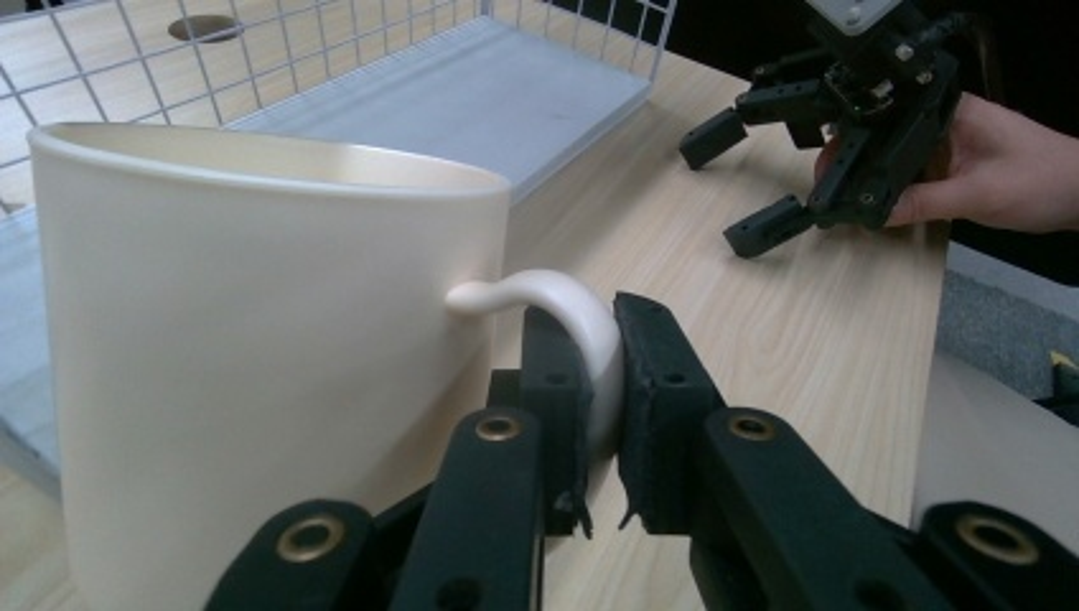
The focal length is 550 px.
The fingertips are 4.2 inches off the table.
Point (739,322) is 0.0 inches above the table.
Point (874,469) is 0.0 inches above the table.
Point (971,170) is 2.3 inches above the table.
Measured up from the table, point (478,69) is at 0.6 inches.
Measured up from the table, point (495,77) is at 0.6 inches.
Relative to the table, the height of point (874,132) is 2.8 inches.
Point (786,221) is 1.2 inches above the table.
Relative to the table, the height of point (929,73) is 4.0 inches.
